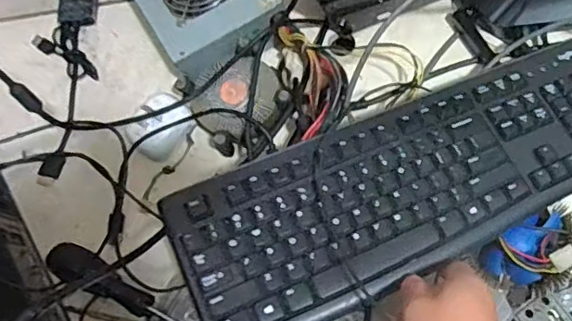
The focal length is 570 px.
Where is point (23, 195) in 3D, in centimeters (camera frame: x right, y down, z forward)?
(-25.5, 3.6, 65.1)

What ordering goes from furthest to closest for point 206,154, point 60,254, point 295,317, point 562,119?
1. point 206,154
2. point 60,254
3. point 562,119
4. point 295,317

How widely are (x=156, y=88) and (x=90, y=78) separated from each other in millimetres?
72

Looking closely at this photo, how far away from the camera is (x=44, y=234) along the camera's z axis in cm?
63.2

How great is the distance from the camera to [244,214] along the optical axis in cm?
48.5

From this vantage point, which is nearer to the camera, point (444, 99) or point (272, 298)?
point (272, 298)

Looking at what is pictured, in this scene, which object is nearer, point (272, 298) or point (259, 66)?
point (272, 298)

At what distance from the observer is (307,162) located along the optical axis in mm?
503

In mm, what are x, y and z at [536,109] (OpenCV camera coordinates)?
(238, -49, 508)

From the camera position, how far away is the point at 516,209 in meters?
0.474

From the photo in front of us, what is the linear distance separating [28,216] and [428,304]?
1.430 feet

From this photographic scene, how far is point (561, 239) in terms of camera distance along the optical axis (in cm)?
47.5

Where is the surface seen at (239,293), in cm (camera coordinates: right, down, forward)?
(-3.2, 10.2, 45.4)

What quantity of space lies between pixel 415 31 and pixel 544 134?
7.93 inches

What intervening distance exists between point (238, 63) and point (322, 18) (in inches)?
4.13

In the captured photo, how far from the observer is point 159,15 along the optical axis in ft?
2.012

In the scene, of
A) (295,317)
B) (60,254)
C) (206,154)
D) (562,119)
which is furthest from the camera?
(206,154)

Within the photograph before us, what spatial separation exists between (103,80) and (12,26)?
0.128m

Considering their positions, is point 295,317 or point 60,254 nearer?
point 295,317

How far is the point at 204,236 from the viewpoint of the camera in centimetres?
48.0

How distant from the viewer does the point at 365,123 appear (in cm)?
51.6

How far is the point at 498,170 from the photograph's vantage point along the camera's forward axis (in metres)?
0.483
